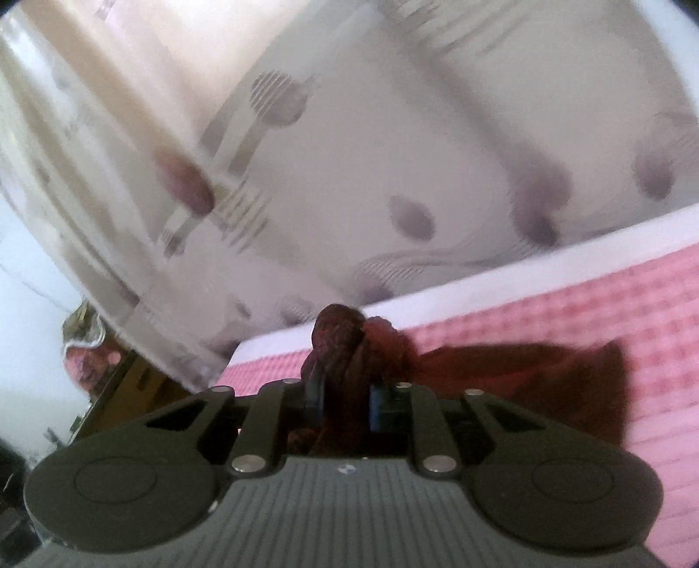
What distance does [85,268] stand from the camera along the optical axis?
904 millimetres

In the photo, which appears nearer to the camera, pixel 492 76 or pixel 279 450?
pixel 279 450

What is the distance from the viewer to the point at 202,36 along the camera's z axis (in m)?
0.302

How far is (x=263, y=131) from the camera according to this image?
386 millimetres

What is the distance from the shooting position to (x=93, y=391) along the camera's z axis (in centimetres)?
95.8

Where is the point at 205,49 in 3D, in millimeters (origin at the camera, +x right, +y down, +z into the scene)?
(-191, -326, 314)

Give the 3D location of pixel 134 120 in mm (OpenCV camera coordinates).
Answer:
(-325, -260, 363)

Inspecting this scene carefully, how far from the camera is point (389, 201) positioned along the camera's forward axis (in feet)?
1.336

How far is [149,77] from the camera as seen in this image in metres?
0.348

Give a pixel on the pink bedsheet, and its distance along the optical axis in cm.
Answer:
(568, 315), 26.3 cm

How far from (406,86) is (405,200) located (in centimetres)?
14.9

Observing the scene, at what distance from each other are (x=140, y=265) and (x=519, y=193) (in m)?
0.796

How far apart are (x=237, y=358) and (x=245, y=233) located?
43.3 cm

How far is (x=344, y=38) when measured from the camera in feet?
0.880

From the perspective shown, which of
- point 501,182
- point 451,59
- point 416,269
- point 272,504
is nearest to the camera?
point 272,504

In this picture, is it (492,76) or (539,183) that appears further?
(539,183)

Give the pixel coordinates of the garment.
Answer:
(341,337)

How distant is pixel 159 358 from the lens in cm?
106.5

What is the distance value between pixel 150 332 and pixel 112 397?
324 millimetres
